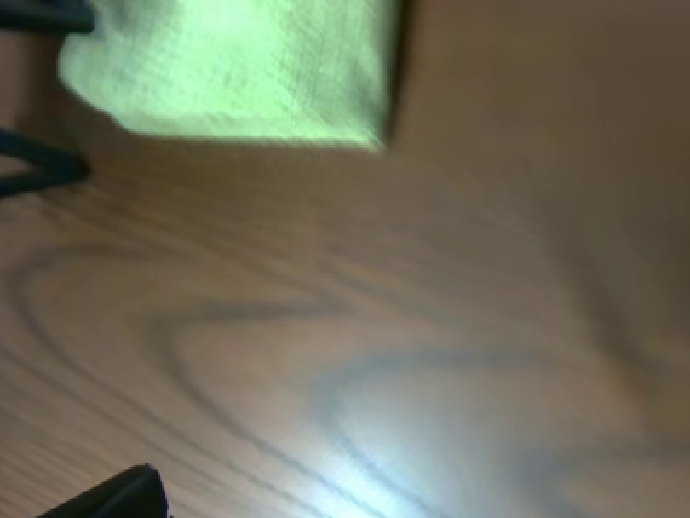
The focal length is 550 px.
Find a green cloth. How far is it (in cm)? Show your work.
Location: (201, 69)
Edge pixels: (62, 56), (390, 74)
Size in the image = sqrt((390 - 62)**2 + (74 - 56)**2) = 328 px
Physical size ~ 15.3 cm
Distance from the camera = focal length * physical size / size in the image = 550 * 15.3 / 328 = 25.7 cm
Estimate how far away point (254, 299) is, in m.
0.260
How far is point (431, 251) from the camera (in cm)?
23.5
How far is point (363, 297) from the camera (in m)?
0.243
